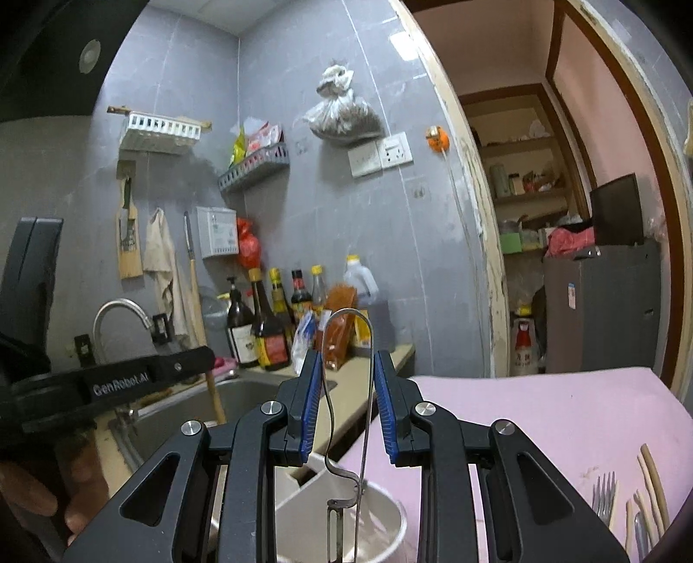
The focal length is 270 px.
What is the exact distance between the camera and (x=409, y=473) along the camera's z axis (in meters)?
0.235

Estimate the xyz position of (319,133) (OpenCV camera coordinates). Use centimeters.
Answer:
(-6.5, -41.8, 62.7)

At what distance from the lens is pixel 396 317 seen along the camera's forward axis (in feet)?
2.282

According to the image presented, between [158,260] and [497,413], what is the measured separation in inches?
31.73

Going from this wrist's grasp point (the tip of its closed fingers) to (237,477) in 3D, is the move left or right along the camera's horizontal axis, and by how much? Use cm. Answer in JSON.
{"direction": "left", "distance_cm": 2.7}

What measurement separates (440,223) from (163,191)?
798 mm

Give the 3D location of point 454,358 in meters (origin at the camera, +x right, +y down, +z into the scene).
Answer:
(0.285, 0.179, 0.631)

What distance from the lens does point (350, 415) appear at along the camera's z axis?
0.389 metres

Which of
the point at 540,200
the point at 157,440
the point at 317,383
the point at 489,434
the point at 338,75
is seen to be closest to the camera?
the point at 489,434

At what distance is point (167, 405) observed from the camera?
1.603 feet

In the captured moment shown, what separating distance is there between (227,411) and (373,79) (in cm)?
102.4

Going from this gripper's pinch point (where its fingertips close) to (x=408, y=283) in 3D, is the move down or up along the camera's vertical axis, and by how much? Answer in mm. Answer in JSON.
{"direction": "up", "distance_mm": 50}

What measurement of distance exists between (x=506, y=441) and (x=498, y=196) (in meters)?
1.936

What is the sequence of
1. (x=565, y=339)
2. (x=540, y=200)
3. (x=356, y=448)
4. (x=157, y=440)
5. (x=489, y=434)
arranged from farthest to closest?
1. (x=540, y=200)
2. (x=565, y=339)
3. (x=157, y=440)
4. (x=356, y=448)
5. (x=489, y=434)

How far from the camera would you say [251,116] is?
2.814 feet

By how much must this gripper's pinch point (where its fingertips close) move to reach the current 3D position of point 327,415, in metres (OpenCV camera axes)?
(-0.028, 0.170, 0.273)

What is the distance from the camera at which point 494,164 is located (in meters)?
1.549

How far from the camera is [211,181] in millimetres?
795

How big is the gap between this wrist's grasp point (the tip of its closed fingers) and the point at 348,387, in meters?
0.401

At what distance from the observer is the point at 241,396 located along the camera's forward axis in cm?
63.0

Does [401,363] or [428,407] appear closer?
[428,407]

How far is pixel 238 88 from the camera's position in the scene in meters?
0.883

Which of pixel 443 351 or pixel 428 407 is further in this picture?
pixel 443 351

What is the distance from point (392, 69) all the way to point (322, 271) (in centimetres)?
65.7

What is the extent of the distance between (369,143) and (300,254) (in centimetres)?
39.7

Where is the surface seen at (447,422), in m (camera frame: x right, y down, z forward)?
(0.033, 0.042, 0.072)
